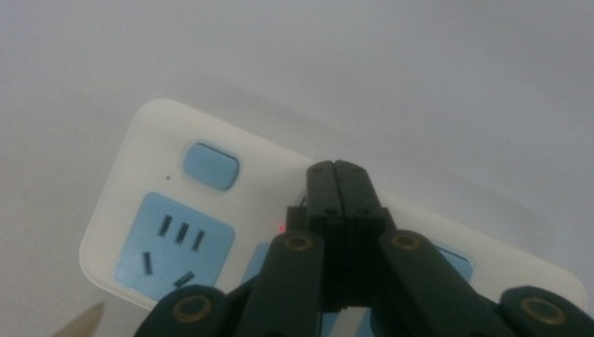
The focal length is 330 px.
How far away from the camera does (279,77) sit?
140 millimetres

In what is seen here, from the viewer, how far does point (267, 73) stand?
14.0 cm

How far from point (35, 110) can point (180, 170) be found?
0.085 meters

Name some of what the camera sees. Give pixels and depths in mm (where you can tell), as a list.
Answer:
- small red light (281, 229)
- blue switch button (210, 166): 112 mm

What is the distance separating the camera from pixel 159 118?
0.114 m

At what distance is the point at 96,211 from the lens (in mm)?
116

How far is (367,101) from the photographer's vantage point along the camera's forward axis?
13.8 centimetres

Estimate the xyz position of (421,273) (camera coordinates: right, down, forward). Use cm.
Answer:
(2.3, 1.9, 6.0)

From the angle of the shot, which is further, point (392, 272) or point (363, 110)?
point (363, 110)

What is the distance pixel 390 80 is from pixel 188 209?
95 millimetres

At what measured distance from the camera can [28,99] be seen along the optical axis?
0.146 m

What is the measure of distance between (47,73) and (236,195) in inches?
4.21

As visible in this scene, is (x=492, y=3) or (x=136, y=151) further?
(x=492, y=3)

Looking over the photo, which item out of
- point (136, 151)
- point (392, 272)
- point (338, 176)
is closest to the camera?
point (392, 272)

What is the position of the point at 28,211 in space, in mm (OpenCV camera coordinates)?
(-118, 19, 147)

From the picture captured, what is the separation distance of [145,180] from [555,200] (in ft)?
0.530

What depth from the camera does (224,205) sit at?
11.3cm

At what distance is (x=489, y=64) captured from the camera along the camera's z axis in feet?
0.444
